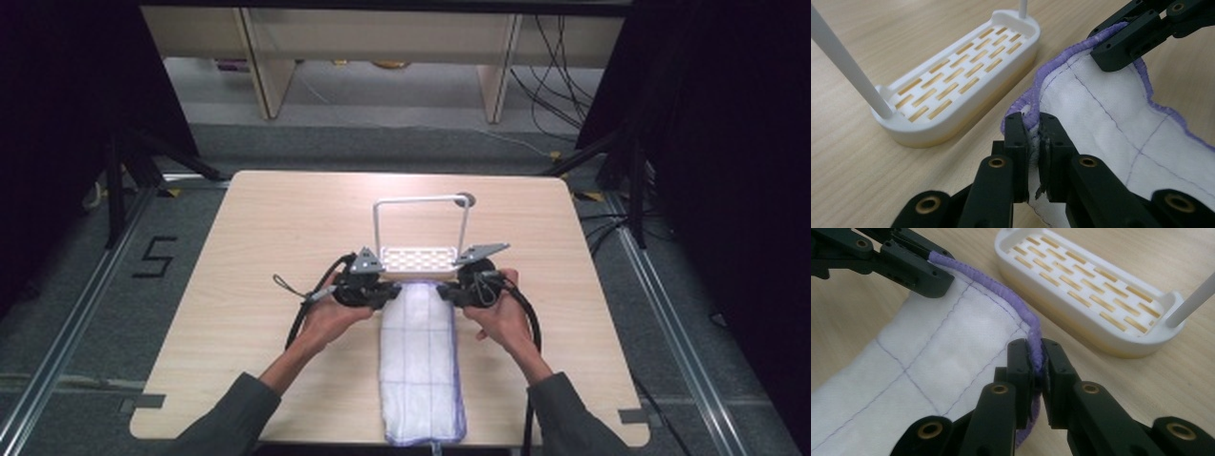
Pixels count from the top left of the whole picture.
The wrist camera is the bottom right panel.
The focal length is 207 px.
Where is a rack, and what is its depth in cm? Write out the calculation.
Location: (1087, 289)
Edge pixels: (999, 269), (1184, 320)
Size in pixels = sqrt((1184 - 999)^2 + (320 - 269)^2) = 192 px
Actual size ≈ 14.5 cm
Depth = focal length * actual size / size in pixels = 207 * 14.5 / 192 = 15.6 cm
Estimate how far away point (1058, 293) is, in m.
0.156
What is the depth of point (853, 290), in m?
0.207
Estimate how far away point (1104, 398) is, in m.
0.064
